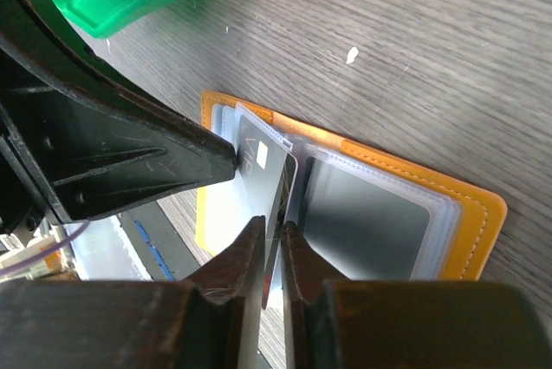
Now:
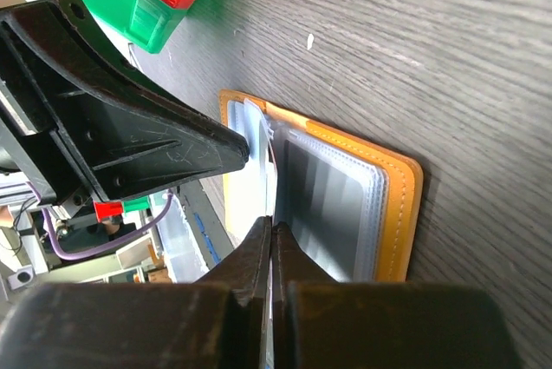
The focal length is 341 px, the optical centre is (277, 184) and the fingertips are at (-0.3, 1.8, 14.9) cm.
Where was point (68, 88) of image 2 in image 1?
[26, 82]
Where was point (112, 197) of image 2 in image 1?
[75, 217]
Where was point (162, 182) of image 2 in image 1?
[139, 197]
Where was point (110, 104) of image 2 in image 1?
[86, 106]
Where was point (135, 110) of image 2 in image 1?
[118, 114]
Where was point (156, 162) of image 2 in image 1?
[131, 174]
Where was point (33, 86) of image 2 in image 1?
out of view
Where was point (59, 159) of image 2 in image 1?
[4, 173]
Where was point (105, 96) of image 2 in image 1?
[80, 96]
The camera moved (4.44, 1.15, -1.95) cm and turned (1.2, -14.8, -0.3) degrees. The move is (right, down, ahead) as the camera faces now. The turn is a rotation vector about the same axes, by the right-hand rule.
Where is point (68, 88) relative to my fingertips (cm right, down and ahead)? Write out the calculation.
Same point in image 1: (26, 82)
Lens distortion: small
Corrected for the turn = (26, 82) rotated by (-1.2, 14.8, 0.3) degrees = (144, 102)
Parallax in x = 144 − 68 = 76 px
Pixels from centre = 144 − 277 = -133 px
Depth = (focal length × move right − pixels from centre × move ahead) / parallax = (341 × 4.44 − (-133) × (-1.95)) / 76 = (1514.04 − 259.35) / 76 = 1254.69 / 76 = 16.5 cm
Right of the camera ≈ -10.3 cm
Down from the camera ≈ -4.7 cm
Offset = (right, down, depth) − fingertips = (-10.3, -4.7, 16.5) − (-0.3, 1.8, 14.9) = (-10.0, -6.5, 1.6) cm
Is that point where the fingertips would close? no
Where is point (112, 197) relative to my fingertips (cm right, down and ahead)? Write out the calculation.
Same point in image 1: (75, 217)
Lens distortion: small
Corrected for the turn = (75, 217) rotated by (-1.2, 14.8, 0.3) degrees = (180, 220)
Parallax in x = 180 − 112 = 68 px
Pixels from centre = 180 − 277 = -97 px
Depth = (focal length × move right − pixels from centre × move ahead) / parallax = (341 × 4.44 − (-97) × (-1.95)) / 68 = (1514.04 − 189.15) / 68 = 1324.89 / 68 = 19.5 cm
Right of the camera = (x − centre x) × depth / focal length = (112 − 277) × 19.5 / 341 = -9.4 cm
Down from the camera = (y − centre y) × depth / focal length = (197 − 184) × 19.5 / 341 = 0.7 cm
Offset = (right, down, depth) − fingertips = (-9.4, 0.7, 19.5) − (-0.3, 1.8, 14.9) = (-9.1, -1.1, 4.6) cm
Is that point where the fingertips would close? no
